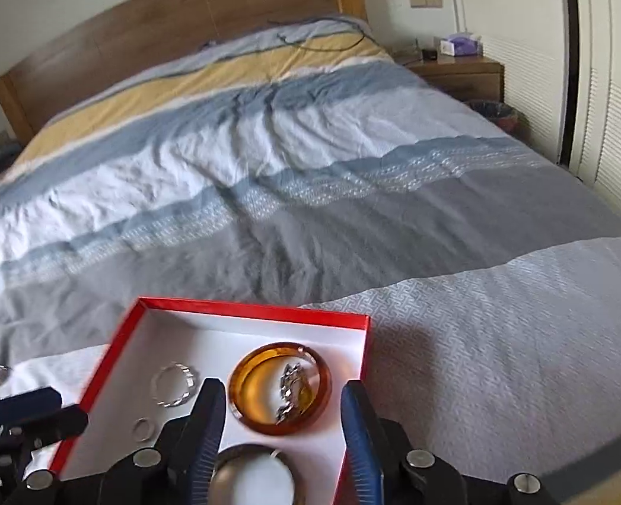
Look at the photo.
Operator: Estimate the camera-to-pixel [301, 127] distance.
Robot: The depth of pixel [301, 127] is 653 mm.
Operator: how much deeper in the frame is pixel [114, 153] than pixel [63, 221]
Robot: Behind pixel [63, 221], at a greater camera distance, sits pixel [114, 153], by 240 mm.
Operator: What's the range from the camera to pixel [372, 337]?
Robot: The camera sees pixel [372, 337] at a depth of 268 mm.
